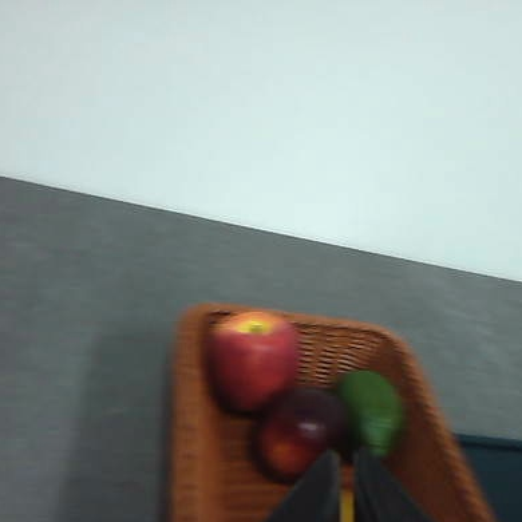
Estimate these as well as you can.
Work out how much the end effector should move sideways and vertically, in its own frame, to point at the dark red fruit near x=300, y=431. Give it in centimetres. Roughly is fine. left: 3, then down: 14
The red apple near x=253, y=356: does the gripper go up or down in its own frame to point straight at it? down
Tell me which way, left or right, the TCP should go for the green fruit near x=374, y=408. right
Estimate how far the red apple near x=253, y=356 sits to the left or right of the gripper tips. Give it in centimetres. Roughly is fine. left: 7
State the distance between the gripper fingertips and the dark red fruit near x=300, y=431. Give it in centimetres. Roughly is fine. 28
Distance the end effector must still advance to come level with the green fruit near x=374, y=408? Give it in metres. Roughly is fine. 0.29
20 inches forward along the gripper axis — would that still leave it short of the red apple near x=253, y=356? no
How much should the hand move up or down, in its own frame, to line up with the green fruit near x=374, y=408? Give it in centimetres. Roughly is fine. down: 14
